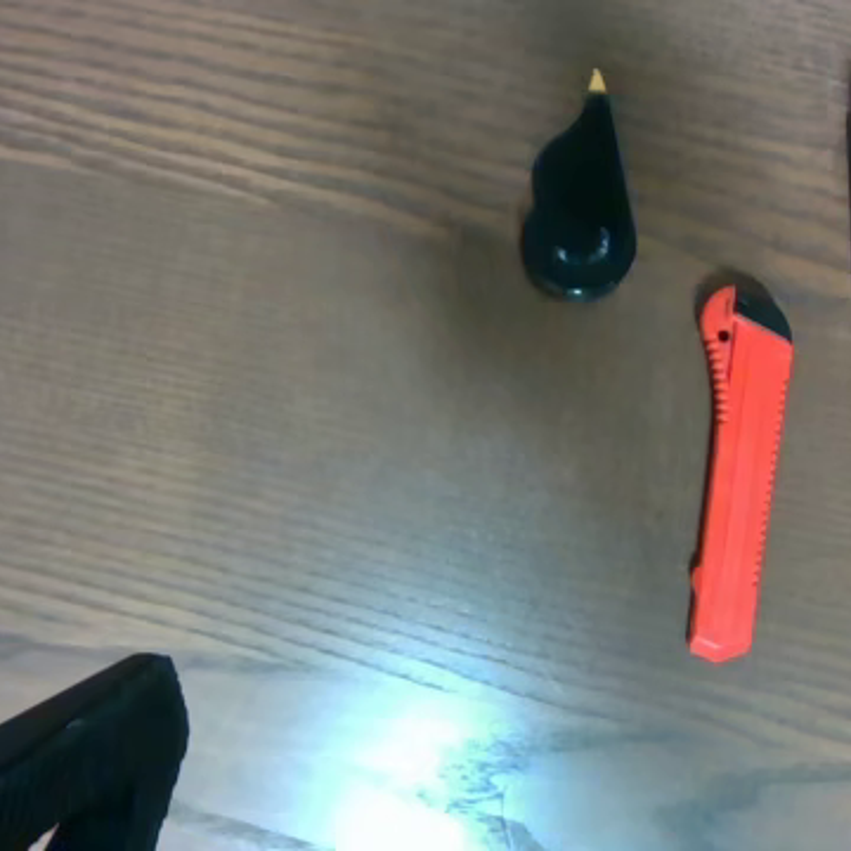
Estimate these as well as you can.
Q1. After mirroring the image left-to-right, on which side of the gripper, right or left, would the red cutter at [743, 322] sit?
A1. Left.

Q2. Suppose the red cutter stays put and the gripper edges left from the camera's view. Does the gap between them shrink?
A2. No.

